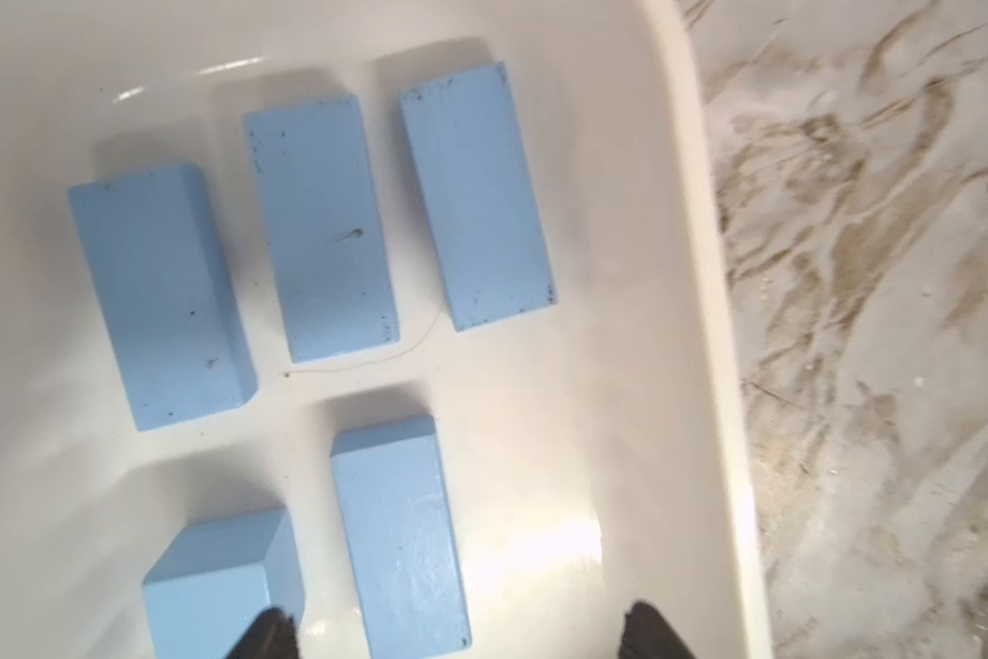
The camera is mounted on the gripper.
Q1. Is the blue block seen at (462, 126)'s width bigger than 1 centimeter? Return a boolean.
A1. True

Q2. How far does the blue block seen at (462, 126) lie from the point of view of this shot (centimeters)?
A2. Roughly 15.9 centimeters from the viewpoint.

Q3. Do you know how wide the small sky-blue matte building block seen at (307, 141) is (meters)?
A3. Probably around 0.029 meters.

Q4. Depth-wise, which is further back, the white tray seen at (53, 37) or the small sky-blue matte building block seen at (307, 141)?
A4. The small sky-blue matte building block is more distant.

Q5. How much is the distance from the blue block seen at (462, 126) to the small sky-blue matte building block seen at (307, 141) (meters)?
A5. Around 0.039 meters.

